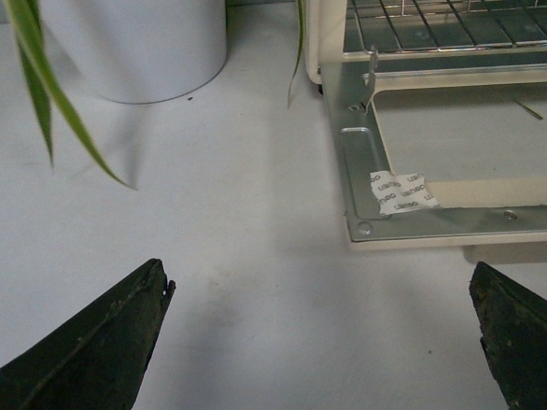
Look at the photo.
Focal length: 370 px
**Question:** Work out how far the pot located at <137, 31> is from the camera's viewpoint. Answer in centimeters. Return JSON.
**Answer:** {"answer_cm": 27.5}

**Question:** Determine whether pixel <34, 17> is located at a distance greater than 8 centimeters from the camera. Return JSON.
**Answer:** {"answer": true}

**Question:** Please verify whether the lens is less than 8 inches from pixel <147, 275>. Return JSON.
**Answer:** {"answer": true}

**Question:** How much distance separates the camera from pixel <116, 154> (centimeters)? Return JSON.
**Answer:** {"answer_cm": 29.5}

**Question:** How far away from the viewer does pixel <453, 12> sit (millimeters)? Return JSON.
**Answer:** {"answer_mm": 291}

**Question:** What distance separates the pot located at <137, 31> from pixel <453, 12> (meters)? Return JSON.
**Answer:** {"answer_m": 0.244}

